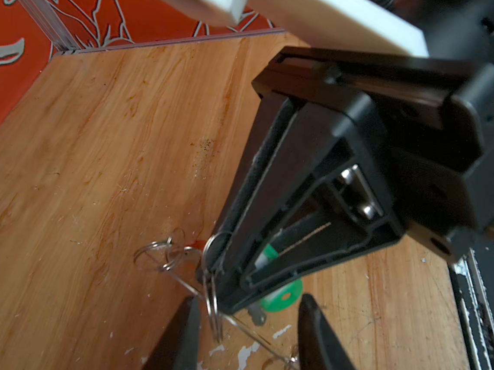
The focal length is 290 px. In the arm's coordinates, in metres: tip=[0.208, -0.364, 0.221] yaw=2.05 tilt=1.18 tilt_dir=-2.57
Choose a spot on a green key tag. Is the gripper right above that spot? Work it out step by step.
Green key tag: pixel (284, 298)
Going straight down, the gripper lands at: (300, 368)
Error right in the picture: about 0.008 m (measured parallel to the ground, though from here the point appears left of the landing spot)
Error up in the picture: about 0.014 m
Picture right, in the arm's axes = (cos(yaw), sin(yaw)) = (cos(2.05), sin(2.05)) = (-0.461, 0.887)
Picture up, in the arm's axes = (-sin(yaw), cos(yaw)) = (-0.887, -0.461)
Move = error right * picture right + error up * picture up = 0.008 * (-0.461, 0.887) + 0.014 * (-0.887, -0.461) = (-0.016, 0.001) m
Goal = tip + move = (0.208, -0.364) + (-0.016, 0.001) = (0.192, -0.363) m
Distance to move = sqrt((-0.016)^2 + 0.001^2) = 0.016 m
Lined up (within 0.02 m)? 0.016 < 0.02, so yes
